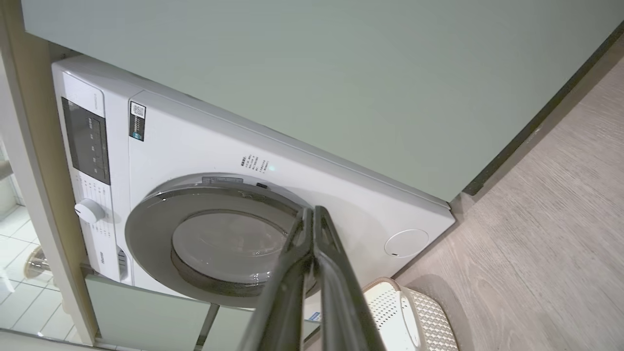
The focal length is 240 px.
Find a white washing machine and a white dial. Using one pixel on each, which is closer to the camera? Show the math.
White washing machine: pixel (193, 182), depth ≈ 44.5 cm
White dial: pixel (89, 211), depth ≈ 49.7 cm
Compare the depths: 44.5 < 49.7
Closer: white washing machine
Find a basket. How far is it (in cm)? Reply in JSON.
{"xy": [415, 329], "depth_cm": 42.6}
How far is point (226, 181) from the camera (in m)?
0.443
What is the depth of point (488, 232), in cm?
50.1
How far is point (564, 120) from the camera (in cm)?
44.0
